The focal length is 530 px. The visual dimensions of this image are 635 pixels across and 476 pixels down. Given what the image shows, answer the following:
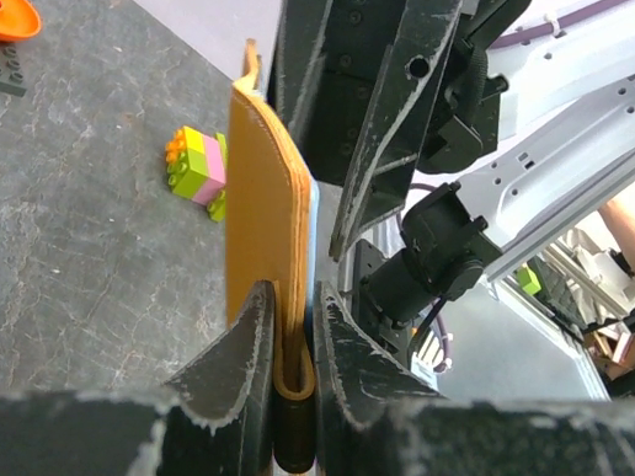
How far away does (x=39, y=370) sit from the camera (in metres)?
0.28

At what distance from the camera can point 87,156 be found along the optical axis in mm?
421

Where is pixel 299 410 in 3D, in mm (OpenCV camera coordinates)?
(-4, 35, 110)

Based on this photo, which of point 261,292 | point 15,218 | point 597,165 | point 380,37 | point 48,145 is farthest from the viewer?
point 597,165

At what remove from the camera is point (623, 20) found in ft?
1.19

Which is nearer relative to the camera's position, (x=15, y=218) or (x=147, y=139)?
(x=15, y=218)

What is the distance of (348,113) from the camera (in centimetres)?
23.4

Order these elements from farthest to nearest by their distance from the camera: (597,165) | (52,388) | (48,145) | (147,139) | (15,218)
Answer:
(147,139) > (597,165) > (48,145) > (15,218) > (52,388)

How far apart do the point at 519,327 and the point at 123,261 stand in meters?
0.67

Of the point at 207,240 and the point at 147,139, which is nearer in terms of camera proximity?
the point at 207,240

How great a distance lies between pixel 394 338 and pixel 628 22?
0.33 meters

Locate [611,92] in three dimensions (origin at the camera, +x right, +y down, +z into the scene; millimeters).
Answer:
(241, -119, 437)

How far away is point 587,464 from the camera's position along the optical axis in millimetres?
32

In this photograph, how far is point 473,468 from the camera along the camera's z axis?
0.103 ft

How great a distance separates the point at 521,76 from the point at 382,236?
38.1cm

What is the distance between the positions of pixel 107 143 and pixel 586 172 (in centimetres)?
41.2

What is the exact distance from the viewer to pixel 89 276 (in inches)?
13.60

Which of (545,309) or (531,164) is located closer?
(531,164)

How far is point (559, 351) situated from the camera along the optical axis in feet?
2.98

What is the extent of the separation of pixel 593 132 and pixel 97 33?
0.50m

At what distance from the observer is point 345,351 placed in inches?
3.65

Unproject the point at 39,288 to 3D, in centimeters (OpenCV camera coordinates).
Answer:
(-16.7, 3.0, 31.5)

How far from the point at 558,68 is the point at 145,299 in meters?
0.32
